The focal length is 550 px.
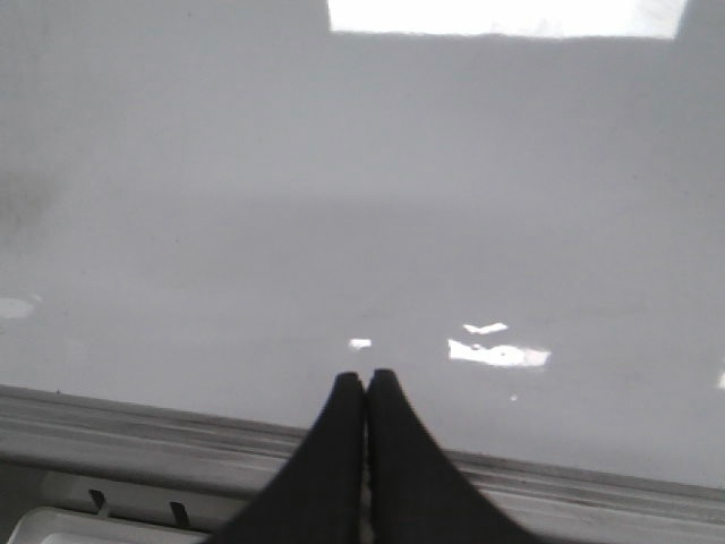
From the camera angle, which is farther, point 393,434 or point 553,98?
point 553,98

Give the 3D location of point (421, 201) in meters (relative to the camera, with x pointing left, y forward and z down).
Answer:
(-0.016, 0.157, -0.017)

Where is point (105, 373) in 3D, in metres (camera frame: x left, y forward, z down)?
(0.075, 0.161, 0.033)

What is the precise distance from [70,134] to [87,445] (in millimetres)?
90

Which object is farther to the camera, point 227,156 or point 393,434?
point 227,156

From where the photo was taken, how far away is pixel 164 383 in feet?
0.524

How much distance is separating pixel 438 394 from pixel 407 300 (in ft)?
0.089

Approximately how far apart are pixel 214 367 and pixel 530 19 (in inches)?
5.24

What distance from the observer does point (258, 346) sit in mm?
158

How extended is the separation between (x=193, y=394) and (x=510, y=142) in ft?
0.376

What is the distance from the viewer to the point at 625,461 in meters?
0.148

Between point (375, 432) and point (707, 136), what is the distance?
125 mm

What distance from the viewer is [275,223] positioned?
0.526ft

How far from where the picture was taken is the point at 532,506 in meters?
0.144

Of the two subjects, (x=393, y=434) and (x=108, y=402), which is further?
(x=108, y=402)

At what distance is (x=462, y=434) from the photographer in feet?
0.498

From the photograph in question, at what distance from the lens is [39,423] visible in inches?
6.19

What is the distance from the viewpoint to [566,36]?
0.156 meters

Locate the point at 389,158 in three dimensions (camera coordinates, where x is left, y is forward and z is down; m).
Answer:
(-0.006, 0.159, -0.029)

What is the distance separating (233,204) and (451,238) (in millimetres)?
64

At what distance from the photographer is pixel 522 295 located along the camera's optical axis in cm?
15.3
